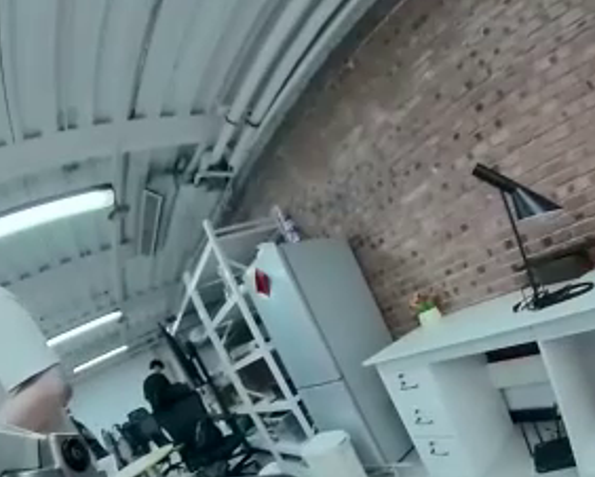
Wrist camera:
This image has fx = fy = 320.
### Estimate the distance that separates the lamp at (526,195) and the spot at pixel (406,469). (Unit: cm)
152 centimeters

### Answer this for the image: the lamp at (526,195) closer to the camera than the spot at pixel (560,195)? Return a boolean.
True

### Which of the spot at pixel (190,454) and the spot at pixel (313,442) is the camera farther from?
The spot at pixel (190,454)

